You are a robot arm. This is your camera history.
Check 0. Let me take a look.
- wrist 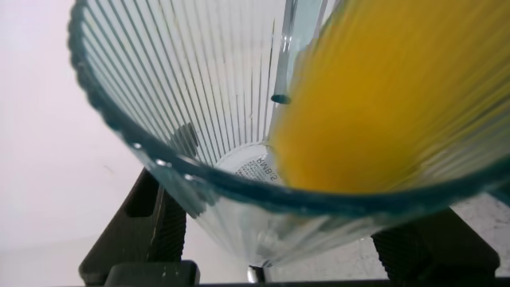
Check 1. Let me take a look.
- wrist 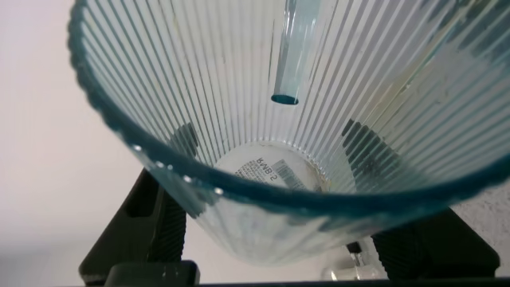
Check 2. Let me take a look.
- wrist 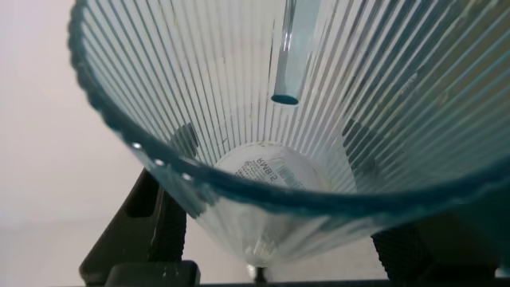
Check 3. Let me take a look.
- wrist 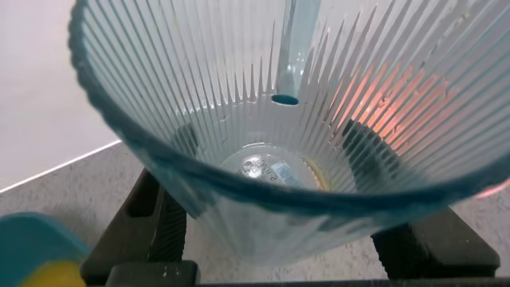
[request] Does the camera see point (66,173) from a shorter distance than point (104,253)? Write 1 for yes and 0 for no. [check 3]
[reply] 0
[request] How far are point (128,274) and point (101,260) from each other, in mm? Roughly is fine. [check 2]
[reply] 10 mm
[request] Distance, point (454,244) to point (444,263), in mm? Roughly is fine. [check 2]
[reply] 7 mm
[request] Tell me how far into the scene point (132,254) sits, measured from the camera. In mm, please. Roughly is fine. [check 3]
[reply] 66 mm
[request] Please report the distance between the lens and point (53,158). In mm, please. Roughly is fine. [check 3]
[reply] 362 mm
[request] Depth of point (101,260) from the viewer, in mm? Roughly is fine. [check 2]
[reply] 65 mm
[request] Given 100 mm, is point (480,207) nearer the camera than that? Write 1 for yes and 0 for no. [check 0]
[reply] 0
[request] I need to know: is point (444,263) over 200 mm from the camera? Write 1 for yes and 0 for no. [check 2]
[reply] 0
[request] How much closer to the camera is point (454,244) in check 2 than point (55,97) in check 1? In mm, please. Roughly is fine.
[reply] 217 mm
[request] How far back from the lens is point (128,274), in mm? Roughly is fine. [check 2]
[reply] 61 mm
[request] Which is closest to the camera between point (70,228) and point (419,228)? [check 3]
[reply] point (419,228)
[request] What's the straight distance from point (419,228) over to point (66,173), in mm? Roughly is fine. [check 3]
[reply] 435 mm
